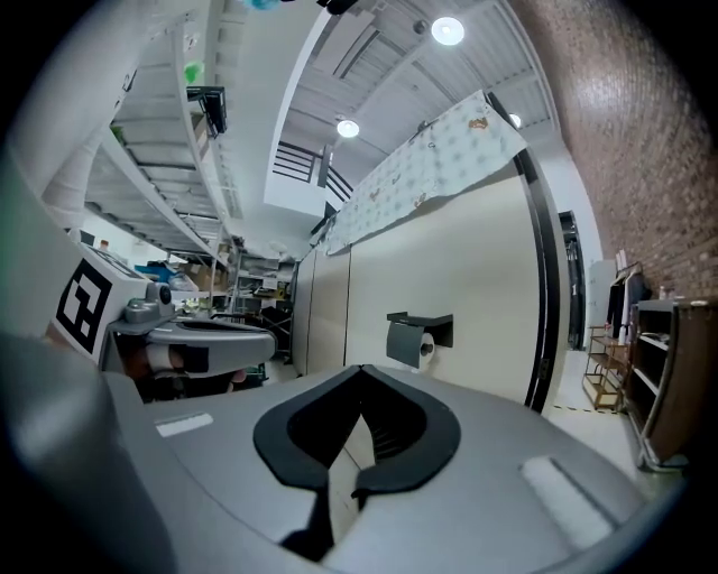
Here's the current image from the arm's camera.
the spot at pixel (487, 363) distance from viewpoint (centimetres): 32.4
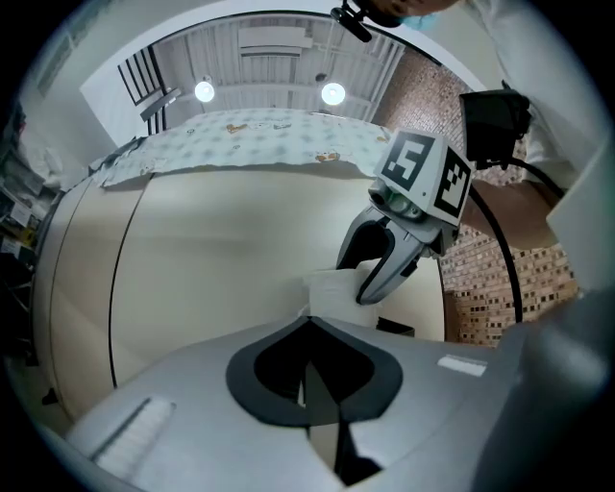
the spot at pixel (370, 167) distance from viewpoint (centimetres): 38.6
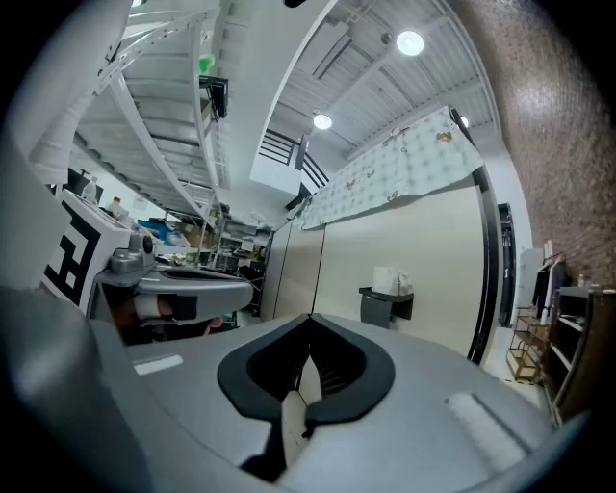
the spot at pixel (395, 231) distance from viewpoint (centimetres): 55.0
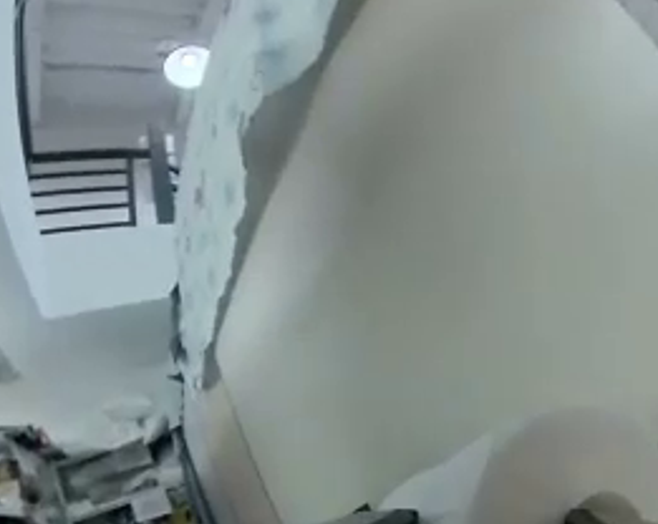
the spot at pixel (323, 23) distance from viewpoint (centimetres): 32.1
